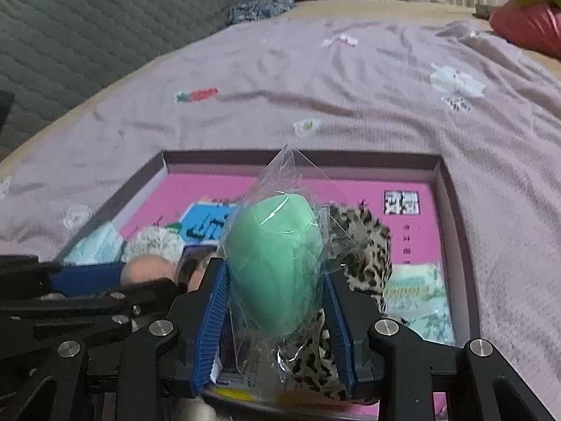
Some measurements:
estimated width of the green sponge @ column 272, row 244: 3.4cm
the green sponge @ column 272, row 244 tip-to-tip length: 5.5cm
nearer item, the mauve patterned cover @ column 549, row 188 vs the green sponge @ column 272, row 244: the green sponge
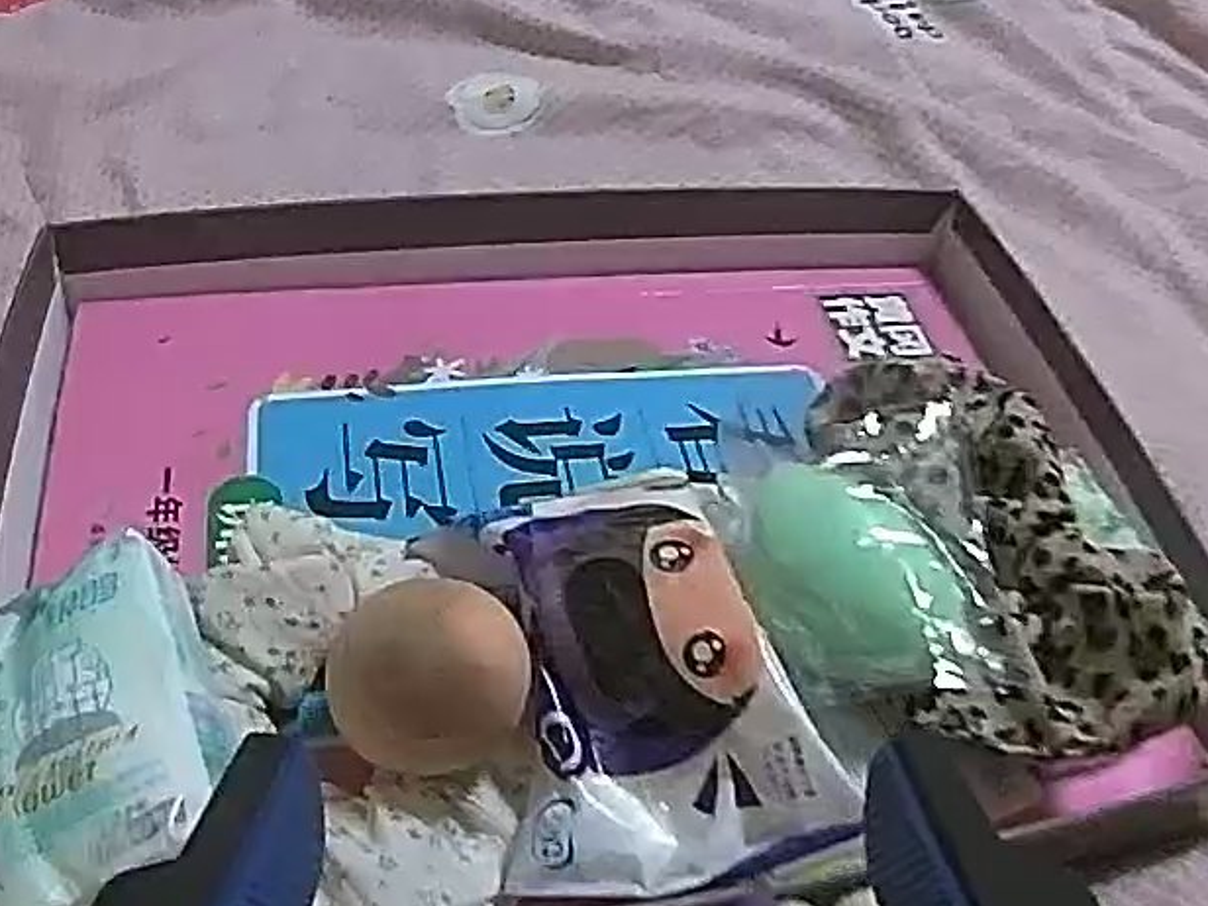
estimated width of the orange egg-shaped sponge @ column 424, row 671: 4.0cm
